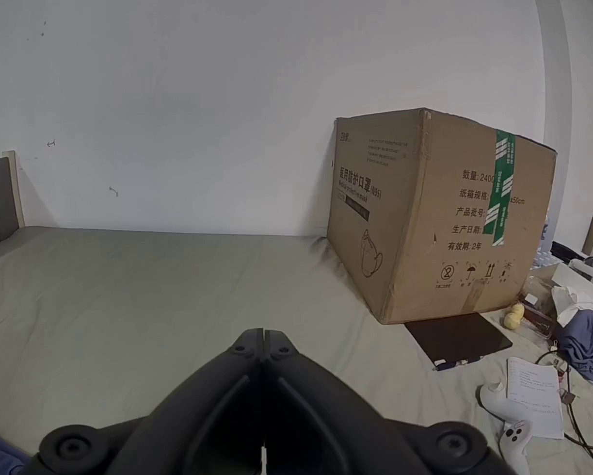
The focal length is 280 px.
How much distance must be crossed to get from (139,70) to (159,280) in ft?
2.679

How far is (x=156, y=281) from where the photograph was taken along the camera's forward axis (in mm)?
694

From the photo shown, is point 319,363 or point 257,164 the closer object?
point 319,363

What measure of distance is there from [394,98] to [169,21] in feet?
3.205

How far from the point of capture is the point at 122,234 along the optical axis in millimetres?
974

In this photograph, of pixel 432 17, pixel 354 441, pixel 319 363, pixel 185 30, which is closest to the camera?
pixel 354 441

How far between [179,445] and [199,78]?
3.656 feet

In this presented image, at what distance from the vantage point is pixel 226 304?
648 millimetres

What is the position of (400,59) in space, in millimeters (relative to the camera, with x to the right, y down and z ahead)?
(467, -738, 968)

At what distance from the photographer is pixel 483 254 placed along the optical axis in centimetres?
61.3

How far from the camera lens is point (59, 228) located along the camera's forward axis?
0.942 meters

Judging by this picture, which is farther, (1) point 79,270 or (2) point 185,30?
(2) point 185,30

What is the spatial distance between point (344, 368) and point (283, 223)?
748 mm

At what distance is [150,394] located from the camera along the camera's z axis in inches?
14.48

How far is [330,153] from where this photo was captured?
1082mm

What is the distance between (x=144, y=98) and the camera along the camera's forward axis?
87.2 centimetres

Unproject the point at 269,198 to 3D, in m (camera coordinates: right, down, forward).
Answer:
(-0.107, -0.157, 1.108)

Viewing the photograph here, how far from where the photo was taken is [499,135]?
20.10 inches

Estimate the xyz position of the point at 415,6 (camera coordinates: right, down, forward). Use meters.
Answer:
(0.575, -1.003, 0.874)

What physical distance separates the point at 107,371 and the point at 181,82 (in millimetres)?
987

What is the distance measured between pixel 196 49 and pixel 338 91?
0.583 m

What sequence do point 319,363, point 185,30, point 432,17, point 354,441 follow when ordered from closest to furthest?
point 354,441 → point 319,363 → point 185,30 → point 432,17

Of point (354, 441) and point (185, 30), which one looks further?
point (185, 30)
